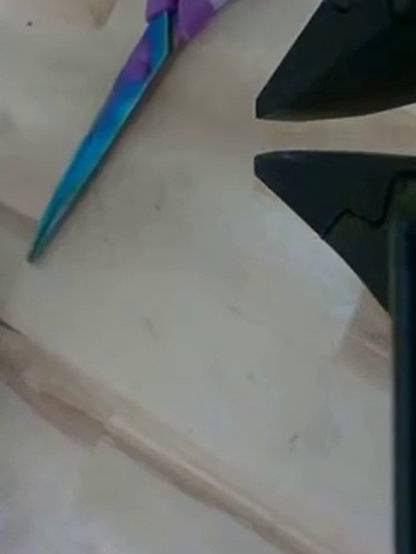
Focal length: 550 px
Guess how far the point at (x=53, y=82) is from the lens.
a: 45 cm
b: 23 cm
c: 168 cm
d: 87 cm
b
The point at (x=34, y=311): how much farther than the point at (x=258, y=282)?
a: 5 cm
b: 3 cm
b
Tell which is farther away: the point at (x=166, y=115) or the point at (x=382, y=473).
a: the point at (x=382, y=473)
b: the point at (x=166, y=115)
b
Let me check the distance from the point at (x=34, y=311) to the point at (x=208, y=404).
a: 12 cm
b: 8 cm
b
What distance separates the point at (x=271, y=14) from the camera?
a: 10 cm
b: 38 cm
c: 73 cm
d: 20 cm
d
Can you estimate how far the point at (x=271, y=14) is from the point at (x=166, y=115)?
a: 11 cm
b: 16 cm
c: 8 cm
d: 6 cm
d
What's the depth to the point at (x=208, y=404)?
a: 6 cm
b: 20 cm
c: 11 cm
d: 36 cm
b
